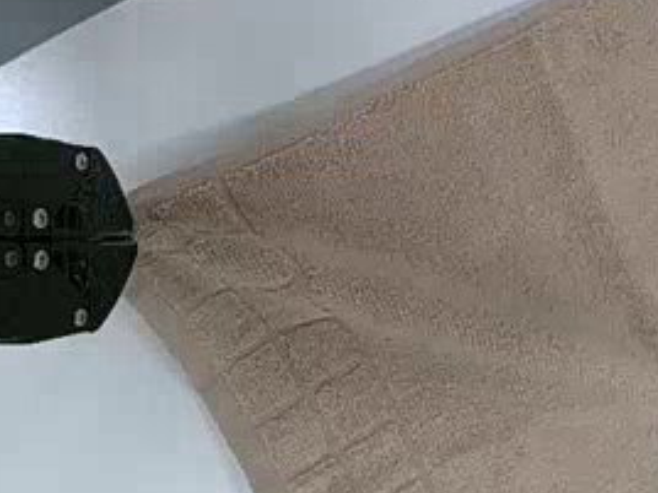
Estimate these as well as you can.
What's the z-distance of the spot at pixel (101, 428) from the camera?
around 22.2 cm

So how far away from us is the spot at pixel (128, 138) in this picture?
around 21.2 cm

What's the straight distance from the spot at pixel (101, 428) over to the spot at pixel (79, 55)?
around 15.3 cm

